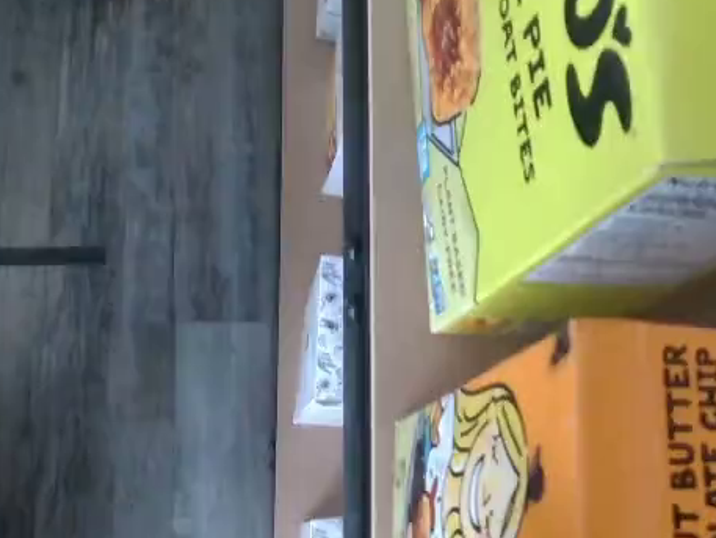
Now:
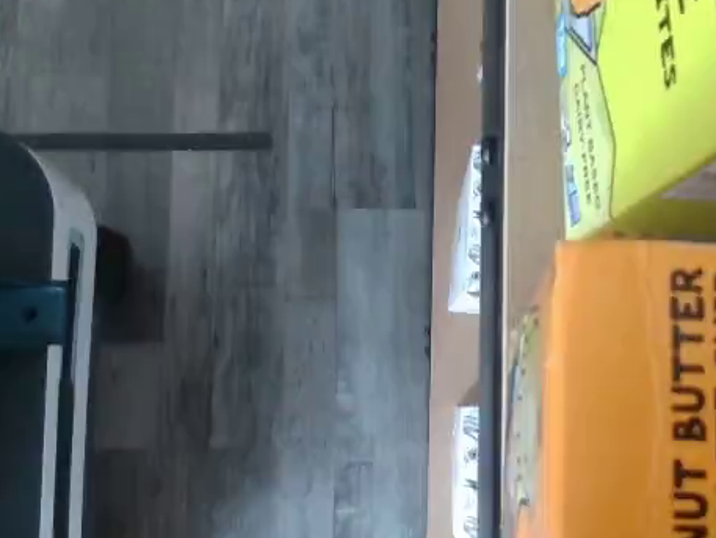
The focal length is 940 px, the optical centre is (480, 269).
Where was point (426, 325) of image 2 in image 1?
[271, 440]
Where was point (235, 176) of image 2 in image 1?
[65, 292]
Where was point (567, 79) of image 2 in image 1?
[430, 180]
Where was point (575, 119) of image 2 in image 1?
[438, 216]
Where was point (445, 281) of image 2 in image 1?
[291, 392]
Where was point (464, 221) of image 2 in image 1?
[312, 329]
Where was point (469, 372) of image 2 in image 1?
[319, 485]
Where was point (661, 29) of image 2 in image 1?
[520, 132]
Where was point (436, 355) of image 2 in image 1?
[281, 470]
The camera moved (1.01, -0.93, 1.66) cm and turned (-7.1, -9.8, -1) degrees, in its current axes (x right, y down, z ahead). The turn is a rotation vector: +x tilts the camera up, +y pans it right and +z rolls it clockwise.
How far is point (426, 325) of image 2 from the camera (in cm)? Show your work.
Match in image 1: (271, 440)
Lens distortion: small
With the camera's turn undone = (271, 440) rotated by (7.1, 9.8, 1) degrees = (435, 317)
Disparity in x = 435 - 426 = 9 px, too small to triangulate
Estimated depth ≈ 99.6 cm
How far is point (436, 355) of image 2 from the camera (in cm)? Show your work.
Match in image 1: (281, 470)
Lens distortion: small
With the camera's turn undone = (281, 470) rotated by (7.1, 9.8, 1) degrees = (445, 346)
Disparity in x = 445 - 436 = 9 px, too small to triangulate
Estimated depth ≈ 91.7 cm
